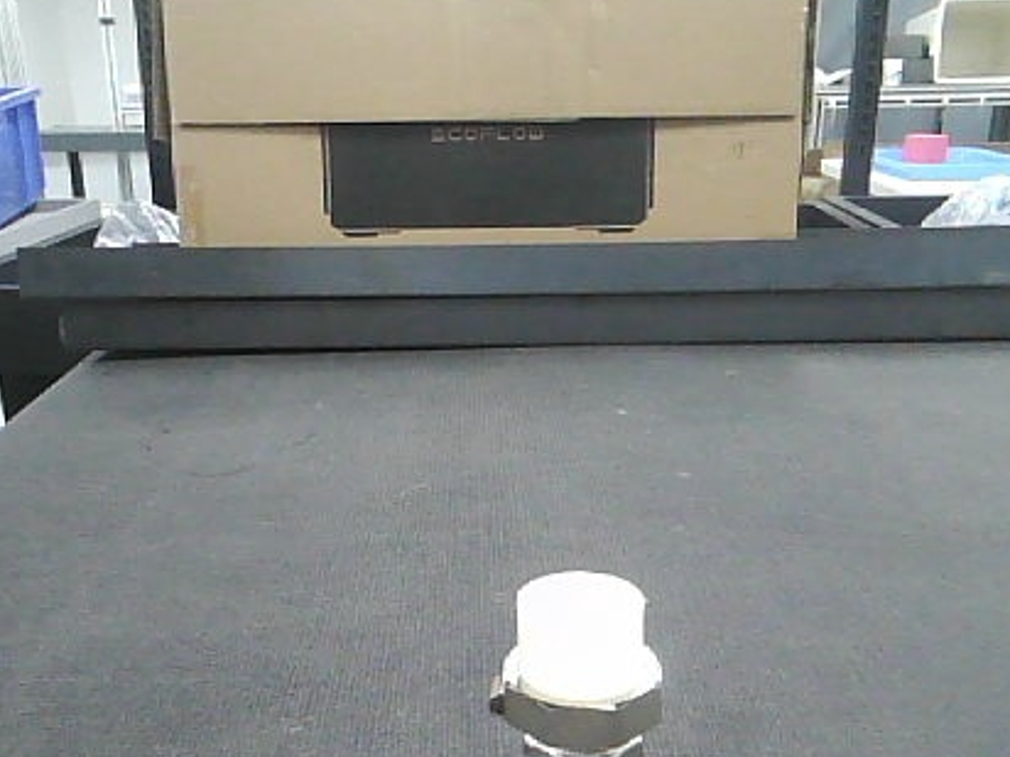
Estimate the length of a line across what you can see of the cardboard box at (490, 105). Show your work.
True span ≈ 44.7 cm
Endpoints: (170, 105), (802, 105)
Span in the image = 802 - 170 = 632 px
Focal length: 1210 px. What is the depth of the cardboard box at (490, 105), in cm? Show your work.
Depth = focal length * true span / span in the image = 1210 * 44.7 / 632 = 85.6 cm
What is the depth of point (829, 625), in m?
0.477
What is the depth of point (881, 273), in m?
0.864
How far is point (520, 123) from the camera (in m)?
0.865
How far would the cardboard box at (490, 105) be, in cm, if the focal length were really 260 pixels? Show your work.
Depth = focal length * true span / span in the image = 260 * 44.7 / 632 = 18.4 cm
